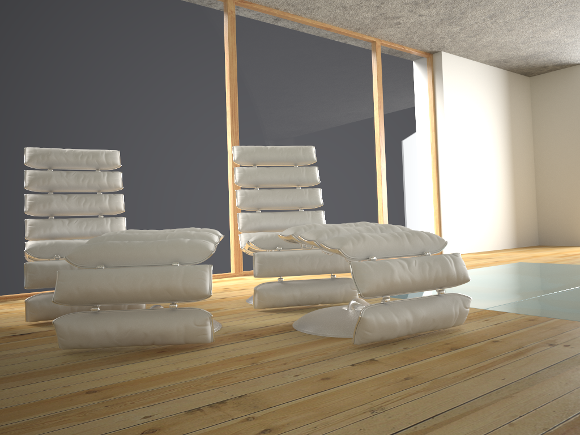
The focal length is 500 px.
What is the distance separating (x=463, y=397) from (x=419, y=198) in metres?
4.80

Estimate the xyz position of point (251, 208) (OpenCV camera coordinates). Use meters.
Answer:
(-0.25, 0.04, 3.21)

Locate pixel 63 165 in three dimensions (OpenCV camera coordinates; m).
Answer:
(-1.43, -0.23, 3.17)

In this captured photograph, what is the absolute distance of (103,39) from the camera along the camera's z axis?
3.74 metres

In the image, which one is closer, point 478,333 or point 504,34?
point 478,333

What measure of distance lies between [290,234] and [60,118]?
2262mm

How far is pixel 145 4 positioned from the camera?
13.0 ft

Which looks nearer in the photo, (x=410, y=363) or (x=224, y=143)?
(x=410, y=363)

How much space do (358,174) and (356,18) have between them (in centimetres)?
156

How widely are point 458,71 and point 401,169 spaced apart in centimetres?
158

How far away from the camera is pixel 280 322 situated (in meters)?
2.26

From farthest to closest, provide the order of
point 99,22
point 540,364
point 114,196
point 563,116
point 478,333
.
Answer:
point 563,116
point 99,22
point 114,196
point 478,333
point 540,364

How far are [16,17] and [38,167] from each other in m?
1.10

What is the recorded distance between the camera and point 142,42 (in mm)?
3918

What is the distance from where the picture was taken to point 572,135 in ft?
22.5

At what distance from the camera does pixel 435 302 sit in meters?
1.90

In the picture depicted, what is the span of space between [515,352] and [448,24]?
4384 millimetres

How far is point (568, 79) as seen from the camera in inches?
272

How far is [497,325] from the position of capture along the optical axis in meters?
2.03

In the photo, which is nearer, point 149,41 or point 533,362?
point 533,362

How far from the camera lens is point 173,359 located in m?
1.68

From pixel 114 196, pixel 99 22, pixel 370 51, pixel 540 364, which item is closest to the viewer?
pixel 540 364

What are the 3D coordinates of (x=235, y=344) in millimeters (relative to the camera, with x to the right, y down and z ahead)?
(-203, 528, 1864)
